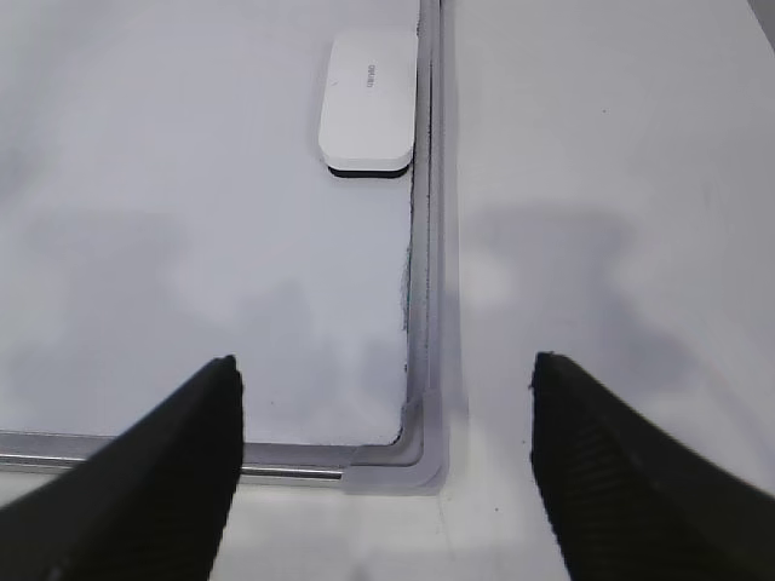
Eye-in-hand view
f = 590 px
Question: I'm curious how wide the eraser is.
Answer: That'd be about 2.6 inches.

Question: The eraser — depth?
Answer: Maybe 16.2 inches.

